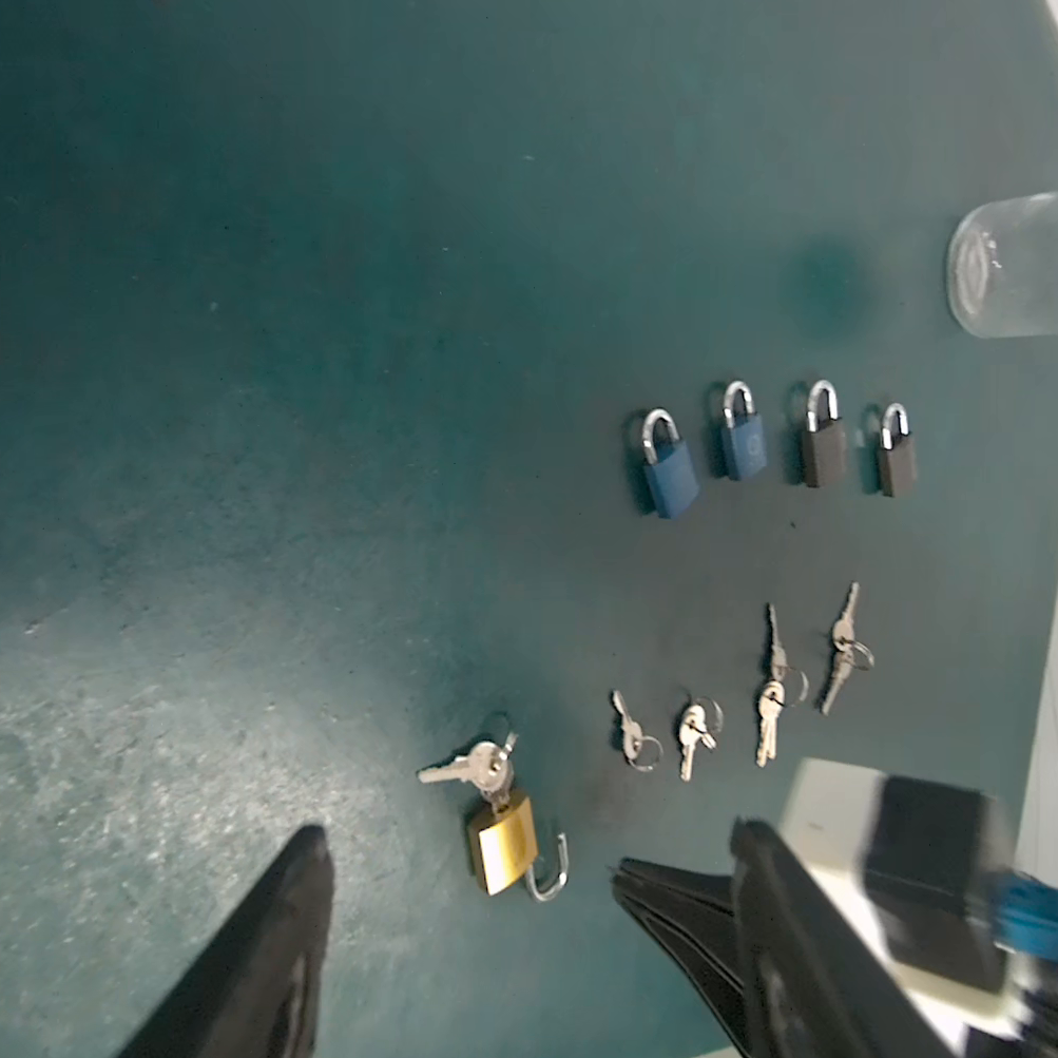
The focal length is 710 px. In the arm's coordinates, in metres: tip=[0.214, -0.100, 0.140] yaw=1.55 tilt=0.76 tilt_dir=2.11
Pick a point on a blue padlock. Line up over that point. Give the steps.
Blue padlock: pixel (671, 472)
Spot straight below the gripper: (216, 627)
Gap right in the picture ≈ 0.180 m
Gap up in the picture ≈ 0.030 m
Picture right, in the arm's axes = (cos(yaw), sin(yaw)) = (cos(1.55), sin(1.55)) = (0.021, 1.000)
Picture up, in the arm's axes = (-sin(yaw), cos(yaw)) = (-1.000, 0.021)
Move = gap right × picture right + gap up × picture up = 0.180 × (0.021, 1.000) + 0.030 × (-1.000, 0.021) = (-0.026, 0.181) m
Goal = tip + move = (0.214, -0.100) + (-0.026, 0.181) = (0.188, 0.081) m
Distance to move = √((-0.026)² + 0.181²) = 0.183 m
Lined up to begin with (within 0.02 m)? 0.183 ≥ 0.02, so no
